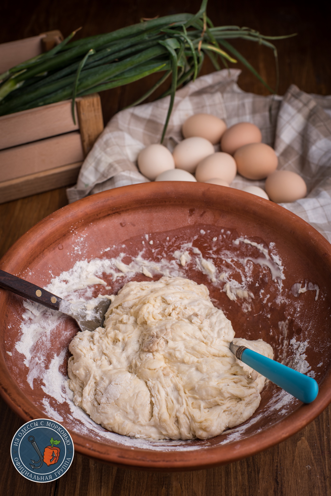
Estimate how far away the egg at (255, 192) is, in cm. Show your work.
Opposite edges: (242, 188), (269, 198)
Real span ≈ 3.3 cm
Apparent span = √((269 − 242)² + (198 − 188)²) = 29 px
Focal length ≈ 710 px
Distance from the camera = focal length × real span ÷ apparent span = 710 × 3.3 ÷ 29 = 80.8 cm
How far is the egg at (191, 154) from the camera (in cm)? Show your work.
Opposite edges: (175, 167), (205, 138)
Real span ≈ 5.1 cm
Apparent span = √((205 − 175)² + (167 − 138)²) = 42 px
Distance from the camera = focal length × real span ÷ apparent span = 710 × 5.1 ÷ 42 = 86.2 cm
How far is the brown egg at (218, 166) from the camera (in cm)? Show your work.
Opposite edges: (195, 169), (236, 169)
Real span ≈ 4.9 cm
Apparent span = 236 − 195 = 41 px
Distance from the camera = focal length × real span ÷ apparent span = 710 × 4.9 ÷ 41 = 84.9 cm
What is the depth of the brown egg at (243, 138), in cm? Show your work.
Opposite edges: (220, 147), (259, 129)
Real span ≈ 5.4 cm
Apparent span = √((259 − 220)² + (147 − 129)²) = 43 px
Distance from the camera = focal length × real span ÷ apparent span = 710 × 5.4 ÷ 43 = 89.2 cm
